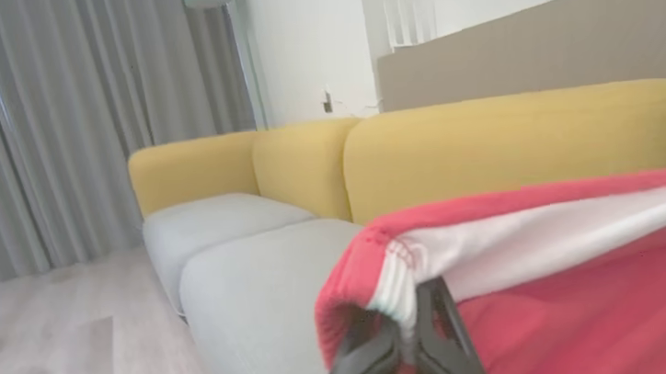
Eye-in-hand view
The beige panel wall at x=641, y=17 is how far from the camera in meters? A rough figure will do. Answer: 0.9 m
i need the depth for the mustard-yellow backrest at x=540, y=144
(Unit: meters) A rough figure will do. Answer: 0.8 m
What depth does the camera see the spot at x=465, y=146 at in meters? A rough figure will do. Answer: 1.0 m
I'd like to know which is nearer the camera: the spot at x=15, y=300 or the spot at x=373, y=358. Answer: the spot at x=373, y=358
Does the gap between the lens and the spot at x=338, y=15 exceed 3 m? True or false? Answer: false
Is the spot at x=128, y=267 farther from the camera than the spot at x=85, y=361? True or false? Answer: true
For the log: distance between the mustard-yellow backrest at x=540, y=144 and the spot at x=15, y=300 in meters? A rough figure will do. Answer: 2.8 m
